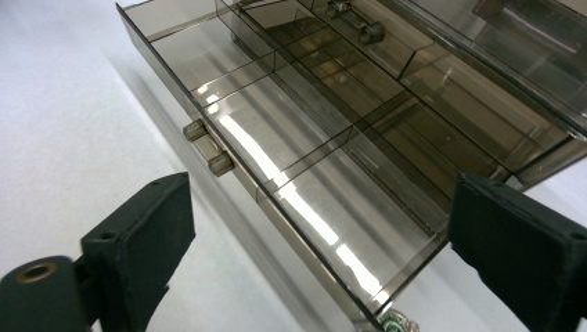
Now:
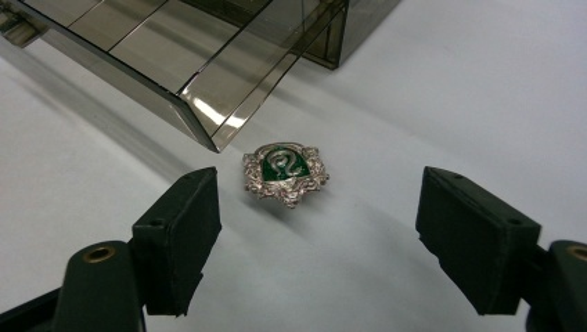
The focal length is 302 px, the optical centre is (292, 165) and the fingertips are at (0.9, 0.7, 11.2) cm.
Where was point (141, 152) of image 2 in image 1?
[274, 280]
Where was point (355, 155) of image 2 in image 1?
out of view
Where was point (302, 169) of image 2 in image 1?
out of view
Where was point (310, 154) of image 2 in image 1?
[412, 328]
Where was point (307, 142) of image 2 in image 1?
[408, 312]
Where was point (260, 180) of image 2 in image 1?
out of view
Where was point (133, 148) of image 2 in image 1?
[267, 273]
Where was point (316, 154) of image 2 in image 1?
[416, 329]
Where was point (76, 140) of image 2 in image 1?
[221, 249]
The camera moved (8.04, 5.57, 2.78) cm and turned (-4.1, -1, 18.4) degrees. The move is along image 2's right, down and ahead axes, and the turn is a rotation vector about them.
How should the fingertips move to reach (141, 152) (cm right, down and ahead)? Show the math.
In image 1: (274, 280)
Lens distortion: small
Without the rotation = (274, 280) rotated by (4.1, 1, -18.4) degrees = (312, 255)
Parallax in x = 312 - 141 = 171 px
Pixels from centre = 312 - 292 = 20 px
Depth = (focal length * move right - pixels from centre * move ahead) / parallax = (302 * 8.04 - 20 * 2.78) / 171 = (2428.08 - 55.6) / 171 = 2372.48 / 171 = 13.9 cm
Right of the camera = (x - centre x) * depth / focal length = (141 - 292) * 13.9 / 302 = -7.0 cm
Down from the camera = (y - centre y) * depth / focal length = (152 - 165) * 13.9 / 302 = -0.6 cm
Offset = (right, down, depth) - fingertips = (-7.0, -0.6, 13.9) - (0.9, 0.7, 11.2) = (-7.9, -1.3, 2.7) cm
Would closing now pinch that exact spot? no
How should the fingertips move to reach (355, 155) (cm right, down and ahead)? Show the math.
In image 1: out of view, so can't triangulate
Depth by eye ~ 13.7 cm
Right of the camera = (x - centre x) * depth / focal length = (355 - 292) * 13.7 / 302 = 2.9 cm
Down from the camera = (y - centre y) * depth / focal length = (155 - 165) * 13.7 / 302 = -0.5 cm
Offset = (right, down, depth) - fingertips = (2.9, -0.5, 13.7) - (0.9, 0.7, 11.2) = (2.0, -1.2, 2.5) cm
Would closing now pinch that exact spot? no
